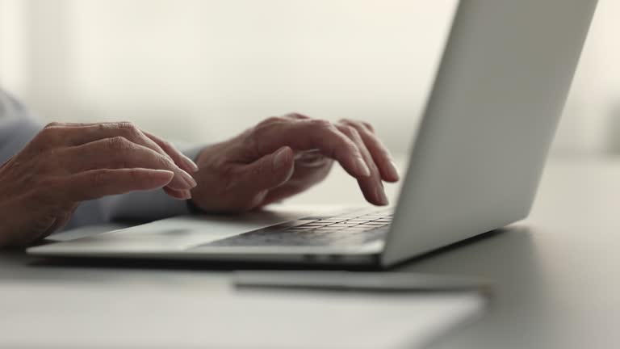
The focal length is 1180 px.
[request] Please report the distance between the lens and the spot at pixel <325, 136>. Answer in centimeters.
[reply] Approximately 88.3 centimeters.
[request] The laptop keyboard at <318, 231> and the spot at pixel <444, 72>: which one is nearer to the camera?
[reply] The spot at pixel <444, 72>.
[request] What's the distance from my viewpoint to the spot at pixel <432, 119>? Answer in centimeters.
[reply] Approximately 60.8 centimeters.
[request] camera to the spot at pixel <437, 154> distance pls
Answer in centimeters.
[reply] Approximately 62.4 centimeters.
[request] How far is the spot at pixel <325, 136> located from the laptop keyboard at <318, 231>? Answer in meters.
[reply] Approximately 0.151 meters.
